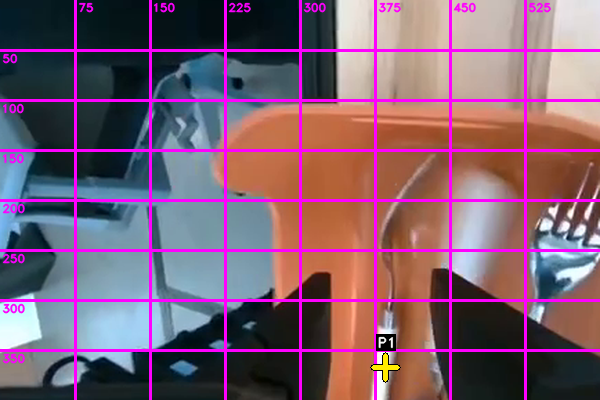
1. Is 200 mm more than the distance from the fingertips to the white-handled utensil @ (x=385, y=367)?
yep
